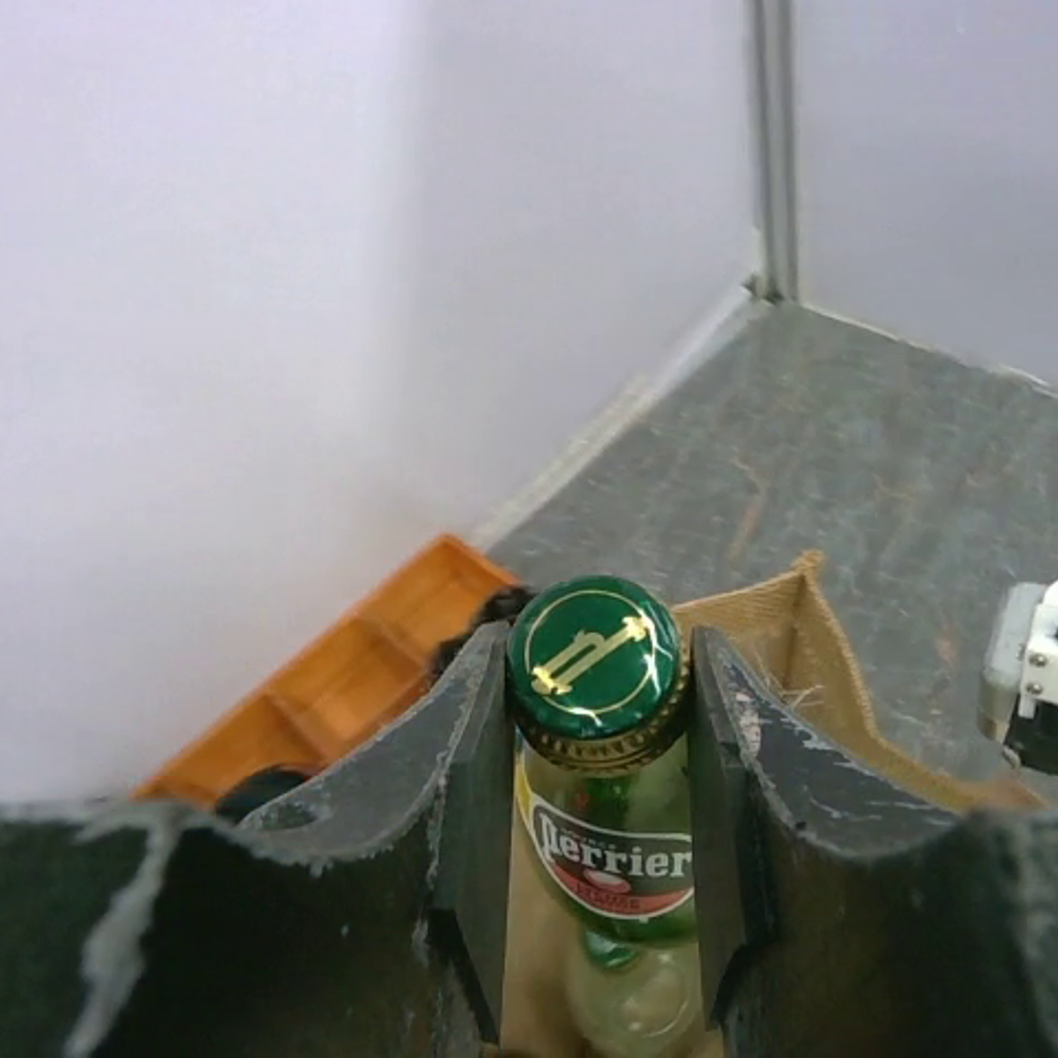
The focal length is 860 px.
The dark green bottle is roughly 0.017 meters across.
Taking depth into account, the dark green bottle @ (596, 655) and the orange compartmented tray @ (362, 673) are 0.553 meters apart.
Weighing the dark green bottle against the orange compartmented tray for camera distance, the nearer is the dark green bottle.
